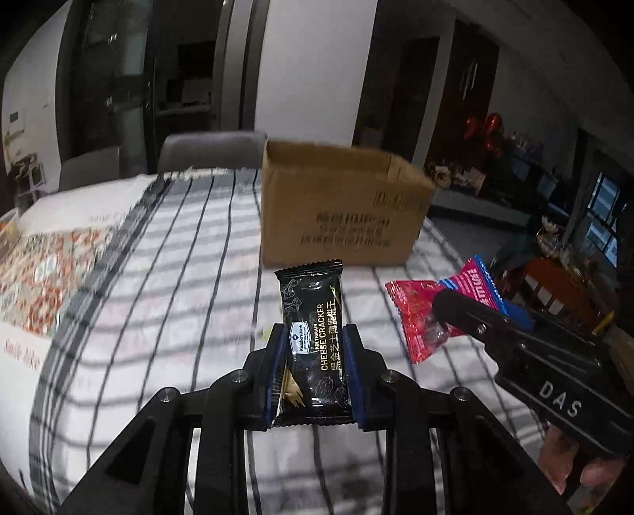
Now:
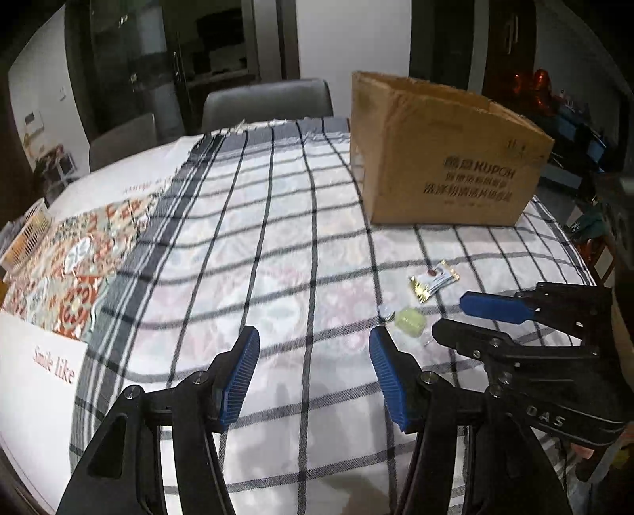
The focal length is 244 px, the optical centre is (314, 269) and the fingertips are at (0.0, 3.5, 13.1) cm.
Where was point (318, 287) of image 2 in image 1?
[214, 309]
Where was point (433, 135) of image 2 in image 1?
[303, 198]
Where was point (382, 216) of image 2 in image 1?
[272, 259]
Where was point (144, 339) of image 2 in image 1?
[94, 338]
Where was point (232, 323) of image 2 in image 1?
[153, 330]
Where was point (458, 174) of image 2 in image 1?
[330, 227]
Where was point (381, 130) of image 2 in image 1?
[264, 195]
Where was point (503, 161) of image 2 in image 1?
[375, 212]
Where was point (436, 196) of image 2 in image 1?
[313, 244]
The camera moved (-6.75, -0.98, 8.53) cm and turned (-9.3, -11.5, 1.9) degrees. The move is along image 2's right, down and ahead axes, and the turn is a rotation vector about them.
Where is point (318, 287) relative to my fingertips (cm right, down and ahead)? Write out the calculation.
Match in image 1: (214, 309)
Lens distortion: too large to triangulate
Depth ≈ 21.6 cm
Right of the camera = (x - centre x) · depth / focal length = (318 - 314) · 21.6 / 244 = 0.4 cm
Down from the camera = (y - centre y) · depth / focal length = (287 - 269) · 21.6 / 244 = 1.6 cm
Offset = (right, down, depth) - fingertips = (0.4, 1.6, 21.6) - (0.0, 3.5, 13.1) = (0.4, -1.9, 8.5) cm
Would the fingertips close on that exact spot? no
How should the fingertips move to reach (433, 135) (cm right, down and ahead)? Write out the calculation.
Match in image 1: (303, 198)
Lens distortion: too large to triangulate
Depth ≈ 17.2 cm
Right of the camera ≈ 10.5 cm
Down from the camera ≈ -11.8 cm
Offset = (right, down, depth) - fingertips = (10.5, -11.8, 17.2) - (0.0, 3.5, 13.1) = (10.5, -15.3, 4.1) cm
Would the fingertips close on that exact spot? no
